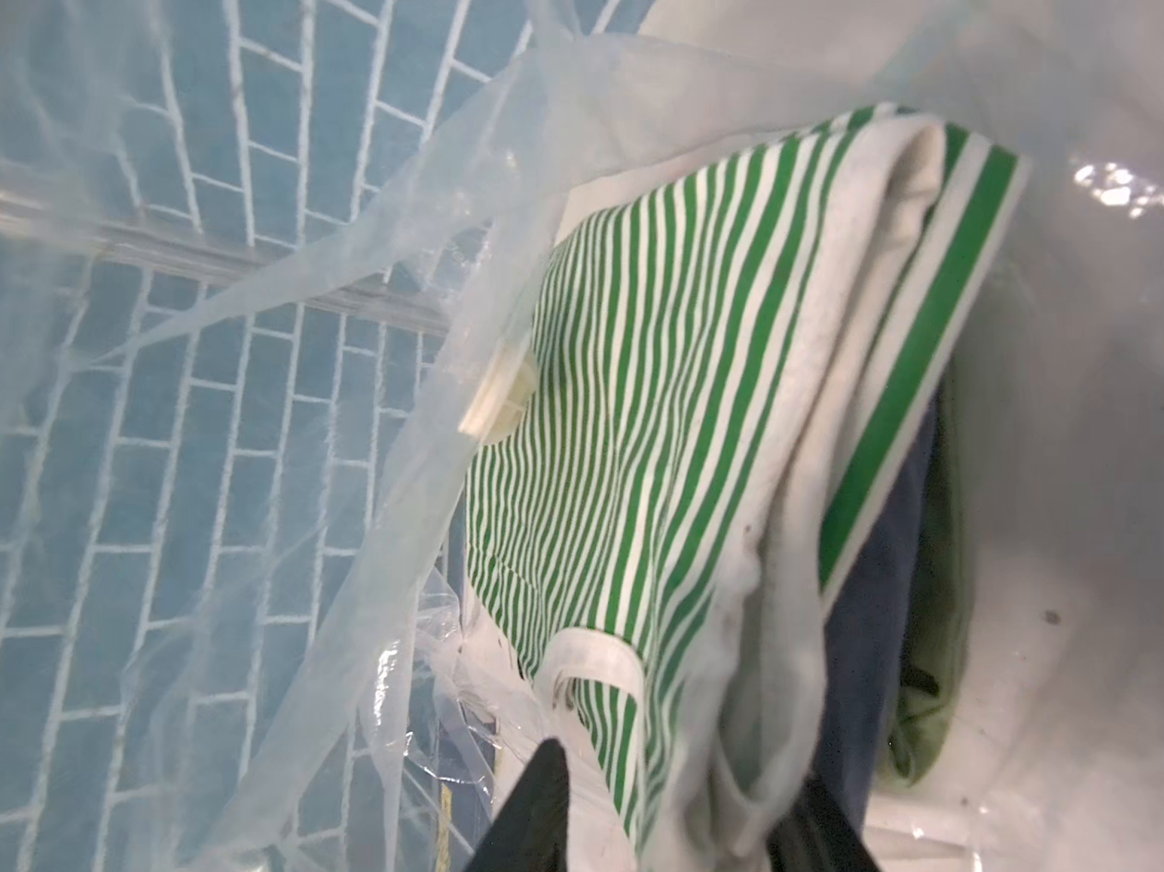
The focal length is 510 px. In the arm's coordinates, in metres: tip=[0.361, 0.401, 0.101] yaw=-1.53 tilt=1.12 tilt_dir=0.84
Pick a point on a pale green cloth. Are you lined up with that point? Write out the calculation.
Pale green cloth: at (934, 626)
Going straight down, the gripper lands at: (888, 704)
Offset right in the picture ≈ 0.012 m
Offset up in the picture ≈ 0.019 m
Picture right, in the arm's axes = (cos(yaw), sin(yaw)) = (cos(-1.53), sin(-1.53)) = (0.041, -0.999)
Picture up, in the arm's axes = (-sin(yaw), cos(yaw)) = (0.999, 0.041)
Move = offset right · picture right + offset up · picture up = 0.012 · (0.041, -0.999) + 0.019 · (0.999, 0.041) = (0.019, -0.011) m
Target = tip + move = (0.361, 0.401) + (0.019, -0.011) = (0.380, 0.390) m
Length of the move = √(0.019² + (-0.011)²) = 0.022 m
Lined up (within 0.02 m)? 0.022 ≥ 0.02, so no
